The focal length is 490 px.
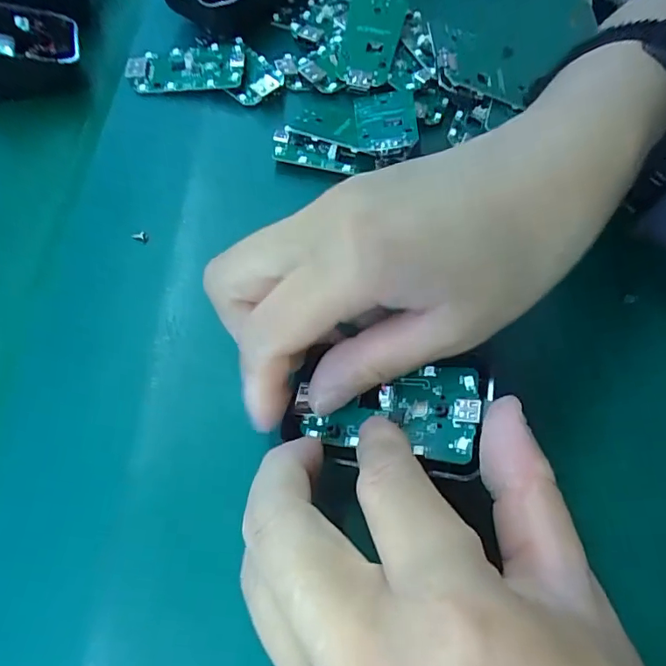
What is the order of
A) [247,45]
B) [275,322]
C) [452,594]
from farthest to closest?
[247,45]
[275,322]
[452,594]

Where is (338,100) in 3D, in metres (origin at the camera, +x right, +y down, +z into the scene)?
(0.003, -0.129, 0.270)

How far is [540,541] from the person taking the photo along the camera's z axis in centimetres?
12.2

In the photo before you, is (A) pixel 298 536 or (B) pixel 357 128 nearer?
(A) pixel 298 536

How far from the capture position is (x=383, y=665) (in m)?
0.089

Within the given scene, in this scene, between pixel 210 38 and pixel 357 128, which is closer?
pixel 357 128

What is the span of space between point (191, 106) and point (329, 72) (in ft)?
0.259

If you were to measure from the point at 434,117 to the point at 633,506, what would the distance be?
8.24 inches

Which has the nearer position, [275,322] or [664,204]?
[275,322]

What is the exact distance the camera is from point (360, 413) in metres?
0.169

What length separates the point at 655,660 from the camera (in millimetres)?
164

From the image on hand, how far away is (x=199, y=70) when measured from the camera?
0.266 m

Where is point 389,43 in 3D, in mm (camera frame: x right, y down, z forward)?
(32, -164, 276)

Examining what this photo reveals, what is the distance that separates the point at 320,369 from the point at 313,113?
0.541 feet

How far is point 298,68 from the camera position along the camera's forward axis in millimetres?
272

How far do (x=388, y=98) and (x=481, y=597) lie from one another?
24.7cm

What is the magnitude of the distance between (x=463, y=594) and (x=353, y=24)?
0.290 meters

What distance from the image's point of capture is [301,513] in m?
0.115

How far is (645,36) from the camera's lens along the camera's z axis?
191mm

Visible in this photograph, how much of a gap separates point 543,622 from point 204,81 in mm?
278

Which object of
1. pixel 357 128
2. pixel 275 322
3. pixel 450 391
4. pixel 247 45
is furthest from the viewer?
pixel 247 45

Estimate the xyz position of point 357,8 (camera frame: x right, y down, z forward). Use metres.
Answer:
(0.014, -0.186, 0.279)

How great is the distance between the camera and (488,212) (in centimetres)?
13.7
